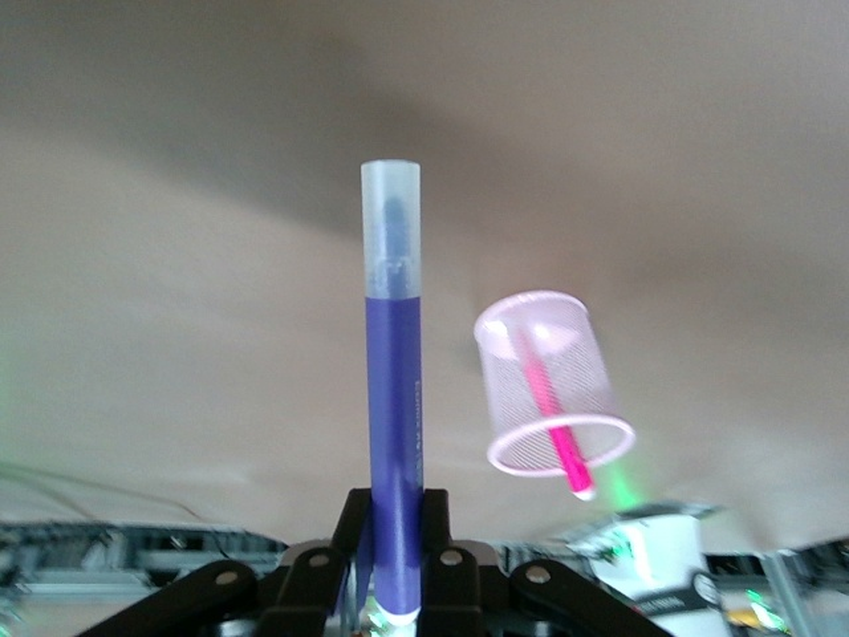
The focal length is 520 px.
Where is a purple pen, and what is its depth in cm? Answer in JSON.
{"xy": [394, 438], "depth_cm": 14.4}
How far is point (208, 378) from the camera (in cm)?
39.7
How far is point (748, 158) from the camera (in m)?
0.269
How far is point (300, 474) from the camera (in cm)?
57.3
